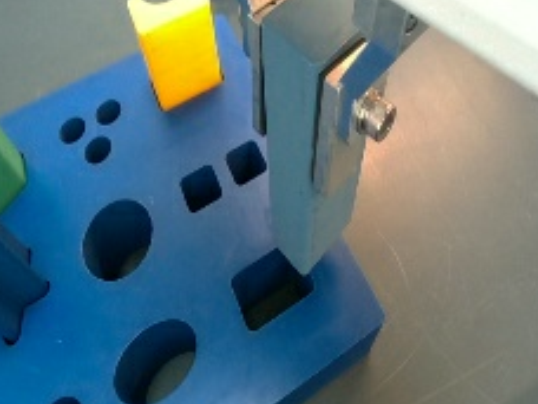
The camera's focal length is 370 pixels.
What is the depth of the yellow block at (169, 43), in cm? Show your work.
Physical size ~ 4.9 cm
Edges: (142, 53), (213, 29)
Size in the image = sqrt((213 - 142)**2 + (53 - 29)**2) = 75 px
Distance = focal length * physical size / size in the image = 370 * 4.9 / 75 = 24.2 cm
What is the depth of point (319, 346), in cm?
20.0
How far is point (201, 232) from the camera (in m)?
0.23
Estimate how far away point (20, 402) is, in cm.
19.2
